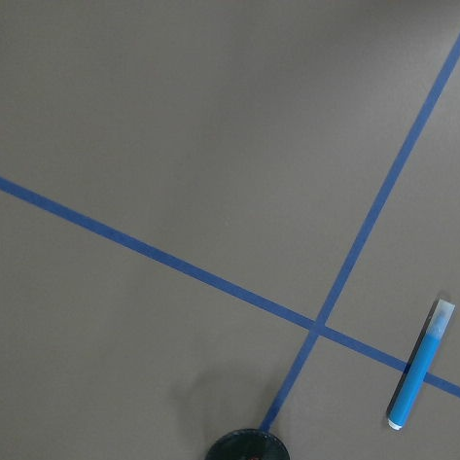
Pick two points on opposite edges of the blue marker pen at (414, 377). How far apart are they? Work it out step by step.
Actual size ≈ 13.1 cm
Edges: (393, 427), (447, 302)
Size in pixels = √((447 − 393)² + (427 − 302)²) = 136 px
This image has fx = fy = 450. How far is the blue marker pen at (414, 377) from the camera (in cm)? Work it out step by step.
Depth = focal length × actual size / size in pixels = 450 × 13.1 / 136 = 43.3 cm
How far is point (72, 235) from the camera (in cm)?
38.6
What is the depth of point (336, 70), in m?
0.395
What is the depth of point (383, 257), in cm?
42.1
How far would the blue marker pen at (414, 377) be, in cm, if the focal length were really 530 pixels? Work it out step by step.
Depth = focal length × actual size / size in pixels = 530 × 13.1 / 136 = 51.1 cm
